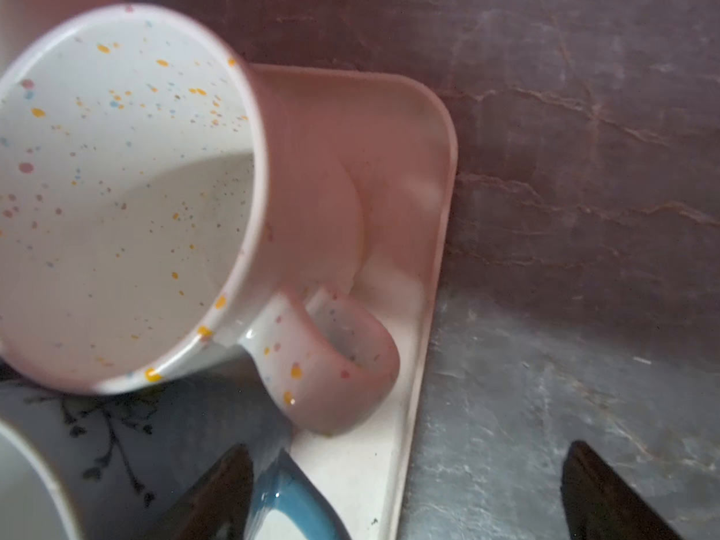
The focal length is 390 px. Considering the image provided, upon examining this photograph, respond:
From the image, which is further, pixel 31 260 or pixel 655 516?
pixel 31 260

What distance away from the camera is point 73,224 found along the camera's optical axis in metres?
0.134

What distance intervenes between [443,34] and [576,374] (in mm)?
154

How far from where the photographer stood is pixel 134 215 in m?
0.155

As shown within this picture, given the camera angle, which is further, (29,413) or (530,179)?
(530,179)

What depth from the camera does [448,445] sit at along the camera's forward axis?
0.163 m

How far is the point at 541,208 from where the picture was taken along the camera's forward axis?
157mm

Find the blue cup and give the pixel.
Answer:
(193,421)

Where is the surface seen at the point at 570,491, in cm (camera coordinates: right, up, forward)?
(5.0, -4.9, 8.9)

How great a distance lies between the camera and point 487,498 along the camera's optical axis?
6.16 inches

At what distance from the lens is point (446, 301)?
0.167m

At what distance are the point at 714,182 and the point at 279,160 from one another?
6.56 inches

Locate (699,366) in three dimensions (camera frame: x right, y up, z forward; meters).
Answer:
(0.130, -0.035, 0.136)

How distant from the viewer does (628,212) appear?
0.147 metres

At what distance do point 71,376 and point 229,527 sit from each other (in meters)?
0.049

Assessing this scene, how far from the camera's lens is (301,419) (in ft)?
0.287

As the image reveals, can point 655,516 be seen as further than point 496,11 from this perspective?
No

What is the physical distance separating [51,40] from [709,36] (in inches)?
9.08
